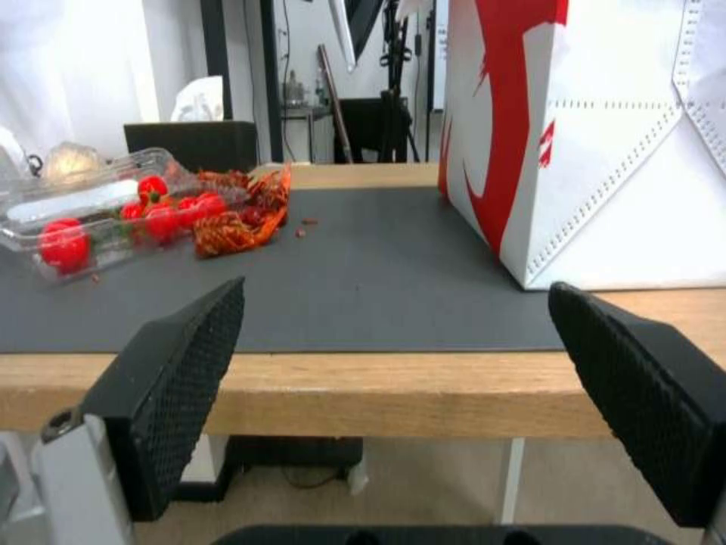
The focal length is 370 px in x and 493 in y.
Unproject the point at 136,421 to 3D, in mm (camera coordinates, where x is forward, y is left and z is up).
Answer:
(67, 42, -21)

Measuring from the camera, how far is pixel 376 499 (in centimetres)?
110.3

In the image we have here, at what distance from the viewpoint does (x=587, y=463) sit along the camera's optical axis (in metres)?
1.161

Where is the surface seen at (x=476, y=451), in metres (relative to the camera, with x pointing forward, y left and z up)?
(1.243, -0.382, -0.458)

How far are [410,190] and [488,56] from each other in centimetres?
27.0

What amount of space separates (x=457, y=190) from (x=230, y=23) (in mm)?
848

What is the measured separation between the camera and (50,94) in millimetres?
803

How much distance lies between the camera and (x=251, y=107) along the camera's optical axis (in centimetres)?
115.0

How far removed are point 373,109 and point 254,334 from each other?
2.513m

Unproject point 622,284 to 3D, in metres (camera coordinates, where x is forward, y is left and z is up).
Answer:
(0.258, -0.183, -0.007)

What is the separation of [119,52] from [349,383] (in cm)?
82.1

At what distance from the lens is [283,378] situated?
19.0cm

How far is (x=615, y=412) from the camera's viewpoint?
9.0 cm

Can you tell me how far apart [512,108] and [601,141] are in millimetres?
60

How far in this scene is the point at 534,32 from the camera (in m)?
0.235

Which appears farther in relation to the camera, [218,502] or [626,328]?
[218,502]

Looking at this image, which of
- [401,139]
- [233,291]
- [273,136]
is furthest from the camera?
[401,139]

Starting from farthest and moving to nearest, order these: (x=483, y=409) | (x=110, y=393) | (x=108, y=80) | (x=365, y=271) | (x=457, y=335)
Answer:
1. (x=108, y=80)
2. (x=365, y=271)
3. (x=457, y=335)
4. (x=483, y=409)
5. (x=110, y=393)

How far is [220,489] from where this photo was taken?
43.30 inches

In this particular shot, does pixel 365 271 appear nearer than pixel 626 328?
No

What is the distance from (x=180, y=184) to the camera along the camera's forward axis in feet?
1.609

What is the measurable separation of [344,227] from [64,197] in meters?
0.304
